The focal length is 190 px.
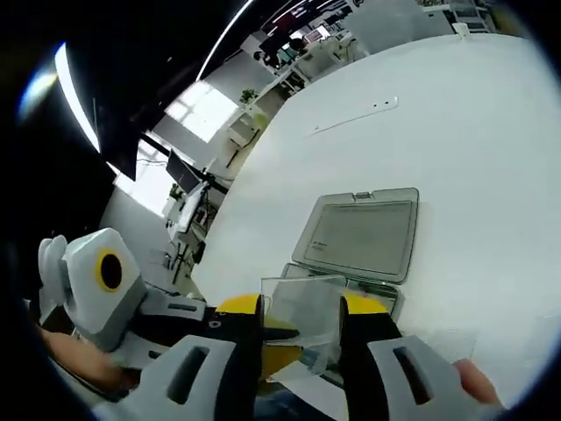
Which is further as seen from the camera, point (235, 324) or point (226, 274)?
point (226, 274)

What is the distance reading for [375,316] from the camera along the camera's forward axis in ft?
0.249

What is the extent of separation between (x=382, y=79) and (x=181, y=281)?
12.992ft

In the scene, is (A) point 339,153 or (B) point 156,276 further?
(B) point 156,276

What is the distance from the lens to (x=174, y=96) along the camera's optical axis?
339.3 centimetres

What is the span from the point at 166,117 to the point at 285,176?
4.911m

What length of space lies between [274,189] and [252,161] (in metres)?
0.375

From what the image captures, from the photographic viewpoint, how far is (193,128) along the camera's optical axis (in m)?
3.856

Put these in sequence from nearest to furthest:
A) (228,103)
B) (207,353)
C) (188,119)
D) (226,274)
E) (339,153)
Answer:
(207,353), (339,153), (226,274), (188,119), (228,103)

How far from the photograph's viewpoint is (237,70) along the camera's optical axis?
424.6 centimetres

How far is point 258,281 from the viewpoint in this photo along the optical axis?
35.7 centimetres

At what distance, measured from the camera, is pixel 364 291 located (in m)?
0.180

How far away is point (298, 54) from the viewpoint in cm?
267.3

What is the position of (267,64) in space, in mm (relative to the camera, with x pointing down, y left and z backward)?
(-3683, 668, -3449)

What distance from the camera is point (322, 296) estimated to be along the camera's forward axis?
0.105 m

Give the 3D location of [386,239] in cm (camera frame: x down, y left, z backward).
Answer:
(3.1, -11.1, -20.4)

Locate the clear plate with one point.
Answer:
(303,306)

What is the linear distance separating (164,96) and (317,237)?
16.587 feet
